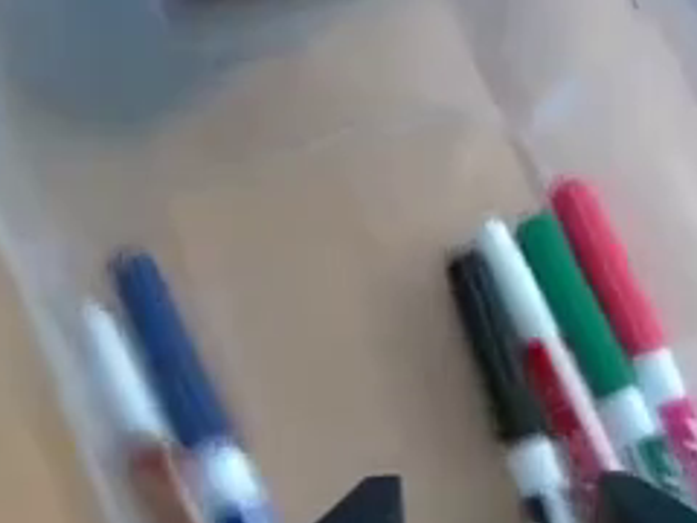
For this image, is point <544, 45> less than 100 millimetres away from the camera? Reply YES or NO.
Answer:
NO.
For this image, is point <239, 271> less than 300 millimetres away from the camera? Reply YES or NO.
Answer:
YES.
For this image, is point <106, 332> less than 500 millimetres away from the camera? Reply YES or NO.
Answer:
YES.
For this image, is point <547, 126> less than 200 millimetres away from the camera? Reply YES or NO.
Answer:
NO.
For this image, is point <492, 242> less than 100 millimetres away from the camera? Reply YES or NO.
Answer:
NO.
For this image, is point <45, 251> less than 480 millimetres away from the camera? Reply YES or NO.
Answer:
YES.
